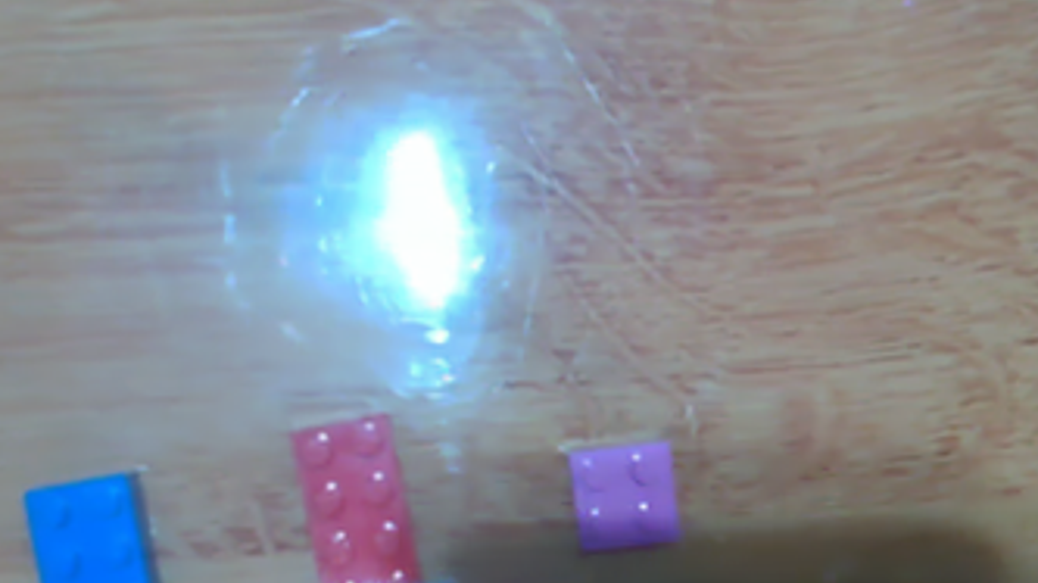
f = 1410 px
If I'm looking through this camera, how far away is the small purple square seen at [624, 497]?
9 in
